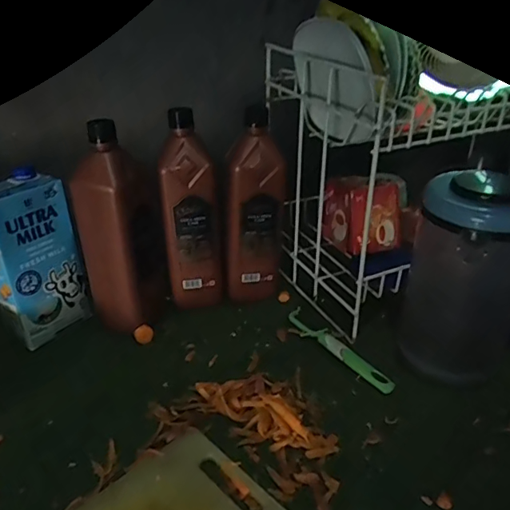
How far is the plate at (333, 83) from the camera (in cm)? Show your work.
Edges: (315, 16), (354, 143)
Physical span ~ 15.7 cm
Span in the image = sqrt((354 - 315)**2 + (143 - 16)**2) = 133 px
Focal length ~ 500 px
Depth = focal length * physical span / span in the image = 500 * 15.7 / 133 = 59.0 cm
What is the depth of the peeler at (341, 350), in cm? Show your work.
Edges: (289, 313), (391, 393)
Physical span ~ 16.1 cm
Span in the image = sqrt((391 - 289)**2 + (393 - 313)**2) = 130 px
Depth = focal length * physical span / span in the image = 500 * 16.1 / 130 = 61.9 cm
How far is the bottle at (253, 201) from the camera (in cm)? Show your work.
Edges: (259, 102), (253, 301)
Physical span ~ 27.2 cm
Span in the image = sqrt((259 - 253)**2 + (301 - 102)**2) = 199 px
Depth = focal length * physical span / span in the image = 500 * 27.2 / 199 = 68.3 cm
